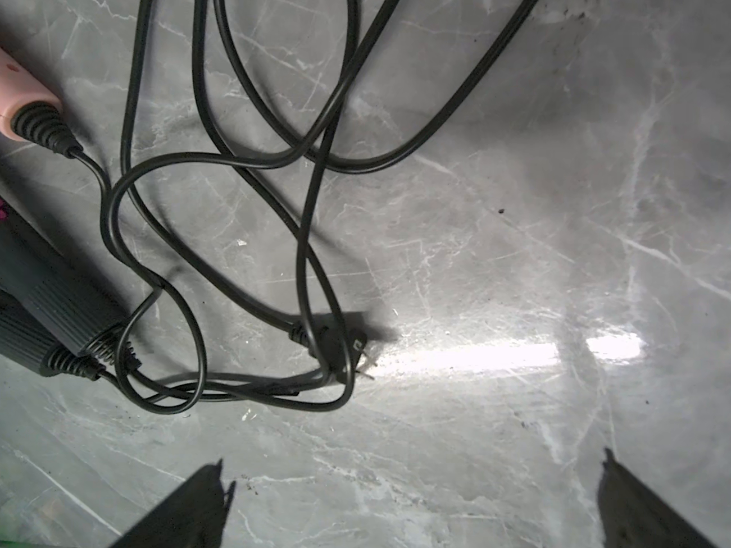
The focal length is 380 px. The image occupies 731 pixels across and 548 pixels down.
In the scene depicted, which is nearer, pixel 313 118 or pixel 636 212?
pixel 636 212

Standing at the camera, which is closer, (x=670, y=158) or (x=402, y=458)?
(x=670, y=158)

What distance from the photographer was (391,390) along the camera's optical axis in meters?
0.219

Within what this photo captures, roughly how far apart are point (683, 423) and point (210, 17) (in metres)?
0.299

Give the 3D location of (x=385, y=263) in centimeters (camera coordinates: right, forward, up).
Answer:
(1.2, 20.0, 0.5)

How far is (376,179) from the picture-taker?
0.190 metres

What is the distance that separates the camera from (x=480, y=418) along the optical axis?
20.2 cm

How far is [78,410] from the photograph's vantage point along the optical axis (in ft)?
1.114

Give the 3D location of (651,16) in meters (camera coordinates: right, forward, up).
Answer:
(0.109, 0.133, 0.092)

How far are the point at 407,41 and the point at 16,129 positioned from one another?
0.239 m

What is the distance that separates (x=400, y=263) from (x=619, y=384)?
119mm

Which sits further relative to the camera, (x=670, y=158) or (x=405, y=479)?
(x=405, y=479)

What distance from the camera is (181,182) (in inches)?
9.32

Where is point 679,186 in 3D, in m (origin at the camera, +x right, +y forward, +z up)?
(0.129, 0.142, 0.034)

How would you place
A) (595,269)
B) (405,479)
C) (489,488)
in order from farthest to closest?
(405,479) → (489,488) → (595,269)

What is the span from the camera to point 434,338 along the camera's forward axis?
200 millimetres

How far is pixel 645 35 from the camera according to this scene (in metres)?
0.135

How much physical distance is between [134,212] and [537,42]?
249 millimetres

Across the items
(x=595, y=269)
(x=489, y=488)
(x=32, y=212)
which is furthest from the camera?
(x=32, y=212)

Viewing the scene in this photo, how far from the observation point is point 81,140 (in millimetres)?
258

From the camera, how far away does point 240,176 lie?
0.220 meters

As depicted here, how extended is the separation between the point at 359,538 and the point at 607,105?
0.277 m

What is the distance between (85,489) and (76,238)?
0.745ft
